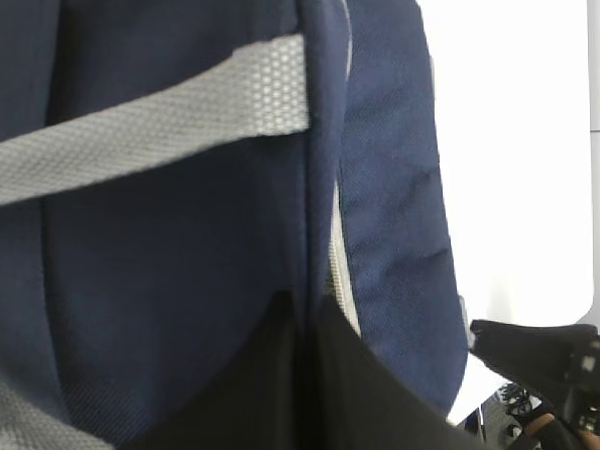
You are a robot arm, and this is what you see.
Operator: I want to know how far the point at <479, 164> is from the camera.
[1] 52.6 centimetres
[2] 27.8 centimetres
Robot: 1
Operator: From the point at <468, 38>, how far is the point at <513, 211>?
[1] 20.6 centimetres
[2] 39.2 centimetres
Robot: 1
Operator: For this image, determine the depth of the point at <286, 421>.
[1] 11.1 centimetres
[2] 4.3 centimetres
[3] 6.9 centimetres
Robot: 3
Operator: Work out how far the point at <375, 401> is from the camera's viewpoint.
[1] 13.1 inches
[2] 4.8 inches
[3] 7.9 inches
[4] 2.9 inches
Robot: 4
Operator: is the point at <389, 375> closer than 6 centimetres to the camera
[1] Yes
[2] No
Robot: 2
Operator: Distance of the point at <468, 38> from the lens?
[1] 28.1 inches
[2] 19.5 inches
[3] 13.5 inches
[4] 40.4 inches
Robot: 2
